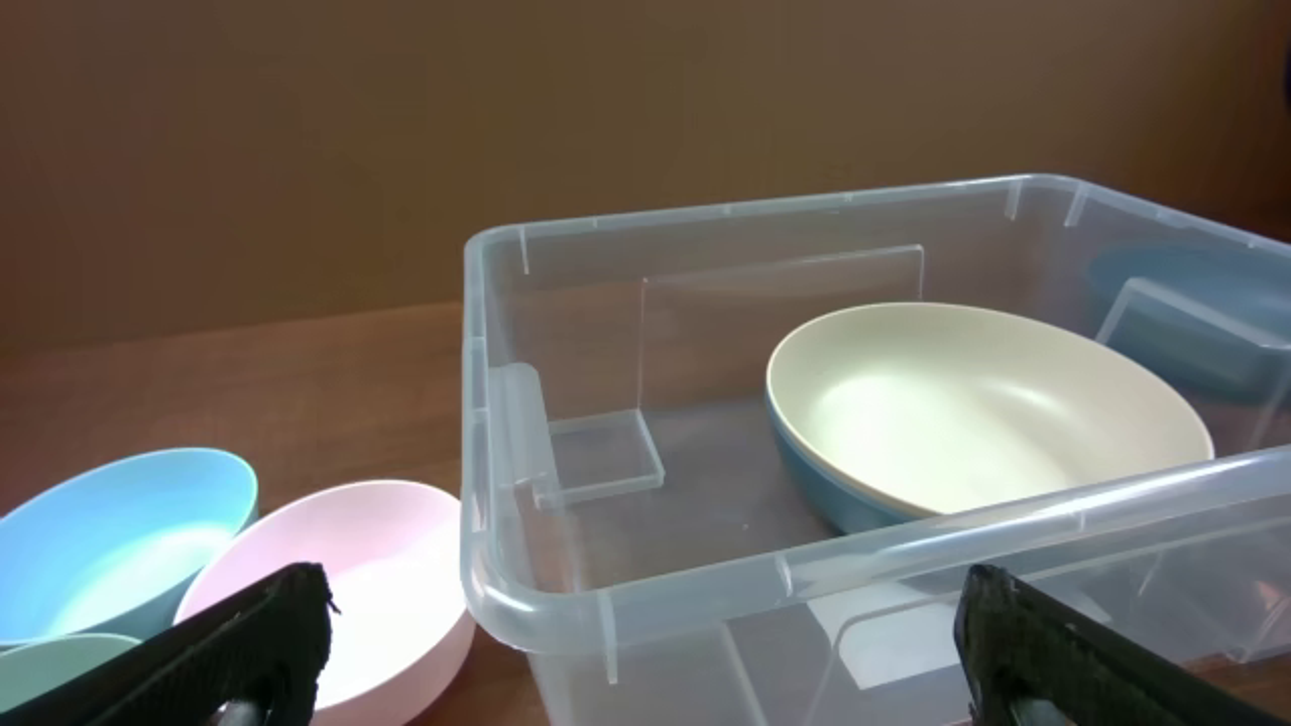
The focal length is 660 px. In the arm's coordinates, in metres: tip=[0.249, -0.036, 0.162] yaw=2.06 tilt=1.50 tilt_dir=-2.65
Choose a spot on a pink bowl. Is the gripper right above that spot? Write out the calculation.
Pink bowl: pixel (374, 527)
Spot straight below the gripper: below the picture
Offset right in the picture ≈ -0.135 m
Offset up in the picture ≈ 0.166 m
Picture right, in the arm's axes = (cos(yaw), sin(yaw)) = (cos(2.06), sin(2.06)) = (-0.470, 0.883)
Picture up, in the arm's axes = (-sin(yaw), cos(yaw)) = (-0.883, -0.470)
Move = offset right · picture right + offset up · picture up = -0.135 · (-0.470, 0.883) + 0.166 · (-0.883, -0.470) = (-0.083, -0.197) m
Goal = tip + move = (0.249, -0.036) + (-0.083, -0.197) = (0.166, -0.233) m
Distance to move = √((-0.083)² + (-0.197)²) = 0.214 m
Lined up (within 0.02 m)? 0.214 ≥ 0.02, so no
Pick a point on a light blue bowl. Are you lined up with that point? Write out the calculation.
Light blue bowl: pixel (109, 543)
Spot straight below the gripper: below the picture
Offset right in the picture ≈ -0.280 m
Offset up in the picture ≈ 0.175 m
Picture right, in the arm's axes = (cos(yaw), sin(yaw)) = (cos(2.06), sin(2.06)) = (-0.470, 0.883)
Picture up, in the arm's axes = (-sin(yaw), cos(yaw)) = (-0.883, -0.470)
Move = offset right · picture right + offset up · picture up = -0.280 · (-0.470, 0.883) + 0.175 · (-0.883, -0.470) = (-0.023, -0.329) m
Goal = tip + move = (0.249, -0.036) + (-0.023, -0.329) = (0.226, -0.365) m
Distance to move = √((-0.023)² + (-0.329)²) = 0.330 m
Lined up (within 0.02 m)? 0.330 ≥ 0.02, so no
